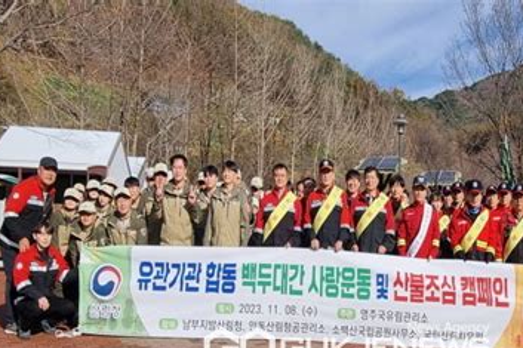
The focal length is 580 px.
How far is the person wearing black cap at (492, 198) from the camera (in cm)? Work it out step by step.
Edge pixels: (490, 186), (492, 211)
Real span ≈ 30.5 cm
Apparent span = √((492 - 490)² + (211 - 186)²) = 25 px
Depth = focal length · real span / apparent span = 580 · 30.5 / 25 = 707.6 cm
